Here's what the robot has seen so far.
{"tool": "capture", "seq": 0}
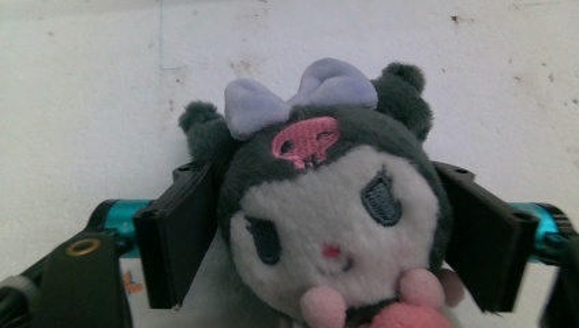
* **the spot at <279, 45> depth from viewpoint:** 6 in
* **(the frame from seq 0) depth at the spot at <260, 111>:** 3 in
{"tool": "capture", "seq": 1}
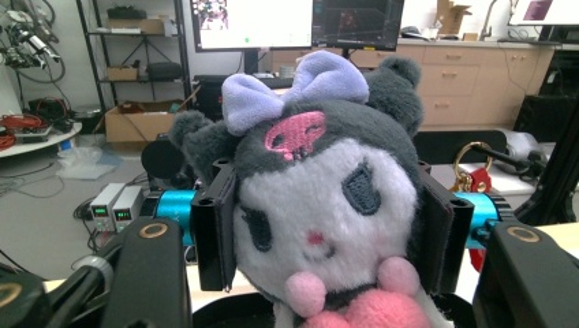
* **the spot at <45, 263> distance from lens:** 49 in
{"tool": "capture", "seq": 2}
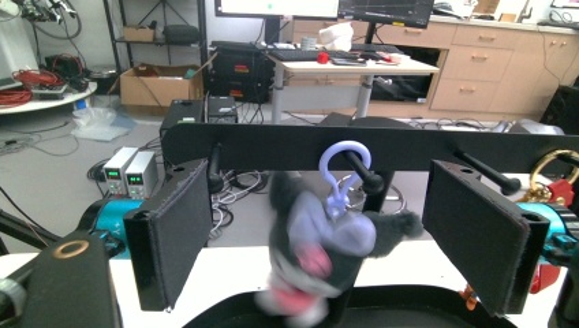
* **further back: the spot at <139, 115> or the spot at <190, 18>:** the spot at <190, 18>
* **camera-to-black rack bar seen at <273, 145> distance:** 6 in
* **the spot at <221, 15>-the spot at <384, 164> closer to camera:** the spot at <384, 164>
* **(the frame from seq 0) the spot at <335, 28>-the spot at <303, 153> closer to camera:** the spot at <303, 153>
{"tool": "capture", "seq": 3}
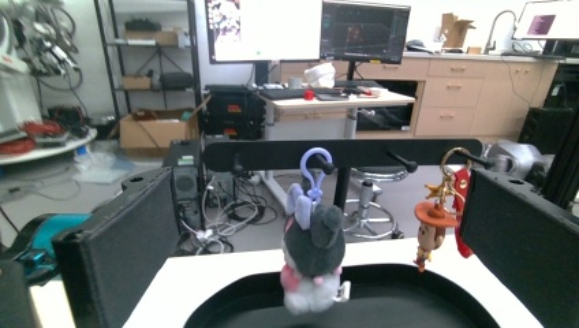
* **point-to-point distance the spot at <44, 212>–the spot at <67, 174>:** 19 in
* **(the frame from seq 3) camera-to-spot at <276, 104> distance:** 52 in
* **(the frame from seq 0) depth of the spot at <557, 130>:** 5 in
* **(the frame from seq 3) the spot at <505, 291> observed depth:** 14 in
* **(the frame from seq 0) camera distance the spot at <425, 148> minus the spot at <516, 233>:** 3 in
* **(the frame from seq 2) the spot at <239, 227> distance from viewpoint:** 52 in
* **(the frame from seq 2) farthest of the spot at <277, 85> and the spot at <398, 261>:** the spot at <277, 85>
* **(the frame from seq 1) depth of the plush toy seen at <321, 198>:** 3 in
